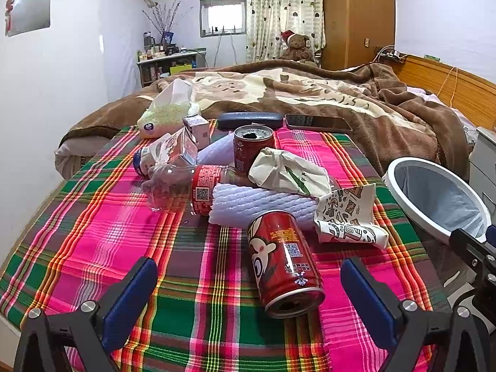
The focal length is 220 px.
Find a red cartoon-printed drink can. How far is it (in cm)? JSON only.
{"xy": [289, 282], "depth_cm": 14.0}
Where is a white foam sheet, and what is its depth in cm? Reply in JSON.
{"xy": [237, 205], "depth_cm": 20.1}
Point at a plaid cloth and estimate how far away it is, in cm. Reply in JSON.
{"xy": [203, 346], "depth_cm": 14.0}
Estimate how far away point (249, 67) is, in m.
1.441
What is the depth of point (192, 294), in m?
0.179
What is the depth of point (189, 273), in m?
0.198
